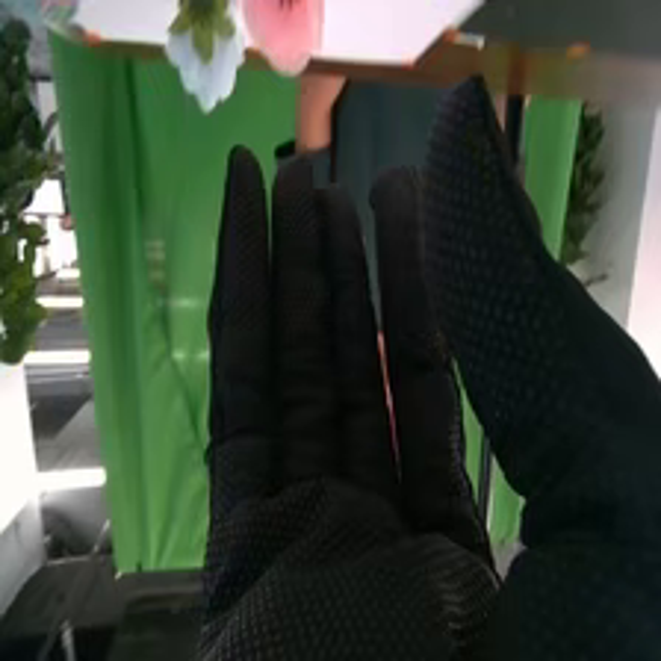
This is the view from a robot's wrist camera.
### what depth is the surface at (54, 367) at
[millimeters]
3017 millimeters.

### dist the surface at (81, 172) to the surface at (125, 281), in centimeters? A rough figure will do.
24 centimeters.

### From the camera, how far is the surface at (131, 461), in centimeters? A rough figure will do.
132 centimeters.

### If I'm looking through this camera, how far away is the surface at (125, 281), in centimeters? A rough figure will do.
121 centimeters.

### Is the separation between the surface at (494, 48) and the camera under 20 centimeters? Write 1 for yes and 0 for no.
0

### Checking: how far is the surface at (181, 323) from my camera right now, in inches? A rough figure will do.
50 inches.

